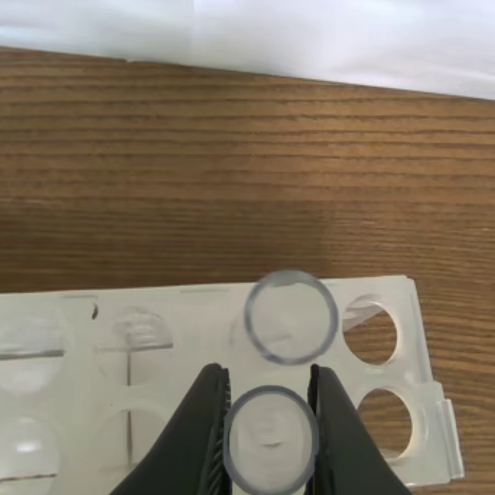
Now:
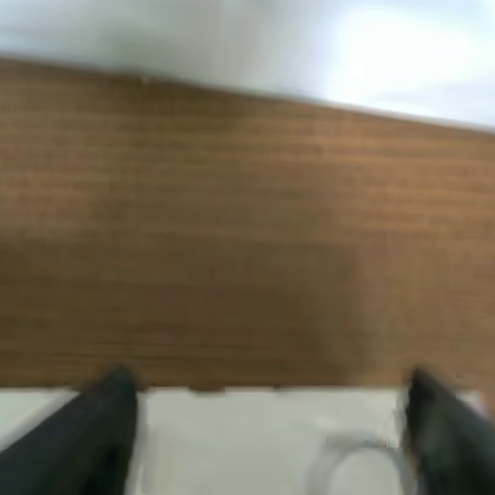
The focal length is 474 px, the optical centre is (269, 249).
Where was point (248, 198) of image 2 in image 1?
[229, 161]
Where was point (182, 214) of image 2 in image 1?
[168, 177]
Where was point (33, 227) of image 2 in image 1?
[29, 193]
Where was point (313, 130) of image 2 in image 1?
[287, 99]
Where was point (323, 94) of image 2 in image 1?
[295, 66]
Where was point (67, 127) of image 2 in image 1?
[57, 105]
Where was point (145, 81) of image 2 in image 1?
[128, 62]
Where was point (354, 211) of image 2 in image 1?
[329, 170]
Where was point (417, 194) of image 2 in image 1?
[388, 152]
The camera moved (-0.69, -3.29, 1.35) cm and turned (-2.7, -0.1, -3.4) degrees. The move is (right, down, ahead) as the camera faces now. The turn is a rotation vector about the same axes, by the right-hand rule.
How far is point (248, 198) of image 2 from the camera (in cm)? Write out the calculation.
Match in image 1: (229, 161)
Lens distortion: small
Corrected for the turn = (229, 161) rotated by (2.7, 0.1, 3.4) degrees = (235, 135)
Parallax in y = 135 - 198 = -63 px
Pixels from centre = 135 - 249 = -114 px
Depth = (focal length * move down - pixels from centre * move ahead) / parallax = (474 * (-3.29) - (-114) * 1.35) / (-63) = (-1559.46 - (-153.9)) / (-63) = -1405.56 / (-63) = 22.3 cm
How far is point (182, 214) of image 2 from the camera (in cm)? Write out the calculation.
Match in image 1: (168, 177)
Lens distortion: small
Corrected for the turn = (168, 177) rotated by (2.7, 0.1, 3.4) degrees = (173, 148)
Parallax in y = 148 - 214 = -66 px
Pixels from centre = 148 - 249 = -101 px
Depth = (focal length * move down - pixels from centre * move ahead) / parallax = (474 * (-3.29) - (-101) * 1.35) / (-66) = (-1559.46 - (-136.35)) / (-66) = -1423.11 / (-66) = 21.6 cm
